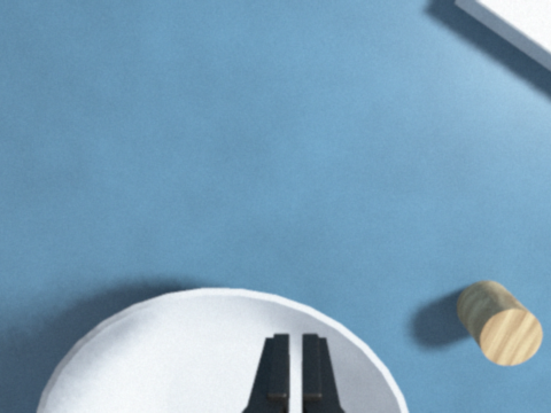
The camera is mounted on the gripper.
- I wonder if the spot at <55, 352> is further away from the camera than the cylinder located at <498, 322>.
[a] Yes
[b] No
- a
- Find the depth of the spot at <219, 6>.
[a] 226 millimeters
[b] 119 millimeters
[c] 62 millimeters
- a
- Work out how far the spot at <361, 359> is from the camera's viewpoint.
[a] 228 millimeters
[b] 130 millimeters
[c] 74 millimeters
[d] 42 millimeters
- a
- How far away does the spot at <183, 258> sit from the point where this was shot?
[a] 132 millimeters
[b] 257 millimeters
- b
